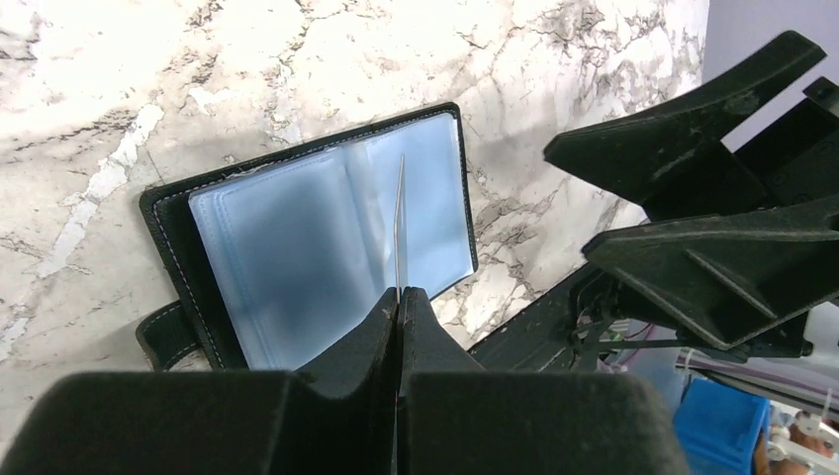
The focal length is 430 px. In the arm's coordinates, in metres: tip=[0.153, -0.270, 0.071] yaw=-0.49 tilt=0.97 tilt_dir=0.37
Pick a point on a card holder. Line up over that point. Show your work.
Card holder: pixel (272, 232)
Where the gripper would land: (322, 268)
Gap right in the picture: about -0.022 m
Gap up in the picture: about 0.019 m
Picture right, in the arm's axes = (cos(yaw), sin(yaw)) = (cos(-0.49), sin(-0.49)) = (0.882, -0.471)
Picture up, in the arm's axes = (-sin(yaw), cos(yaw)) = (0.471, 0.882)
Move = gap right * picture right + gap up * picture up = -0.022 * (0.882, -0.471) + 0.019 * (0.471, 0.882) = (-0.010, 0.027) m
Goal = tip + move = (0.153, -0.270) + (-0.010, 0.027) = (0.143, -0.243) m
Length of the move = sqrt((-0.010)^2 + 0.027^2) = 0.029 m
Lined up already (within 0.02 m)? 0.029 >= 0.02, so no
